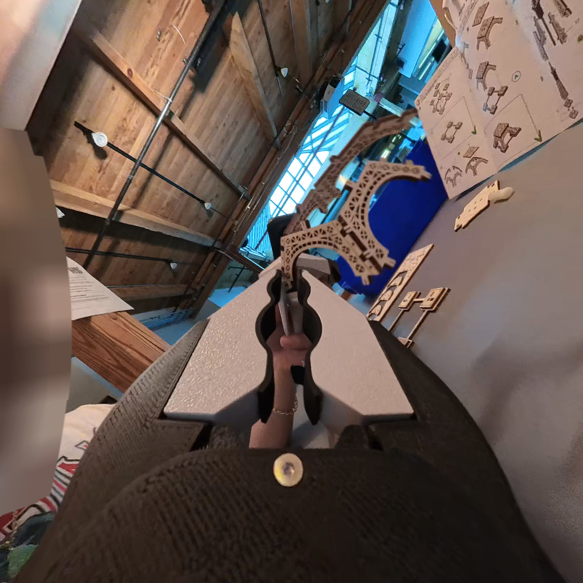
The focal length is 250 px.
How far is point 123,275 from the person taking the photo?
3.87 meters

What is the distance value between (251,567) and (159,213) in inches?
174.91

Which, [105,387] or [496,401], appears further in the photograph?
[105,387]

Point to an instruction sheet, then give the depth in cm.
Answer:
[509,74], 24.8 cm

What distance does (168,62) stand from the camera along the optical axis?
8.591 feet

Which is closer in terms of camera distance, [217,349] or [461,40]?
[217,349]

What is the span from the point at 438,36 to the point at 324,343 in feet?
23.26

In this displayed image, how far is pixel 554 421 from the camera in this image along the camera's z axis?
9.5 cm

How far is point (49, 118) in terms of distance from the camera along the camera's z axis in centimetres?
208.5

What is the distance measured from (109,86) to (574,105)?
3344 mm

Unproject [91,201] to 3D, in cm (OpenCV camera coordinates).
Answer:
(-203.9, -91.4, 253.9)

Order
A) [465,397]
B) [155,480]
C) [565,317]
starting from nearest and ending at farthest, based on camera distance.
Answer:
[155,480] < [565,317] < [465,397]

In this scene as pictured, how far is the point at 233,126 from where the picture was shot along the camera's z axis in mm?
4095

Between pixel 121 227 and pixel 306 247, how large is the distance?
3986mm

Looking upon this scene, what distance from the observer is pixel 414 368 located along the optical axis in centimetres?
7.6

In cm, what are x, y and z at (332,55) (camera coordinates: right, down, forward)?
(76.9, -453.0, 489.5)

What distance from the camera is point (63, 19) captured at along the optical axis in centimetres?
109.9

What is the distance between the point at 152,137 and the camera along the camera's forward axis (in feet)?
8.22
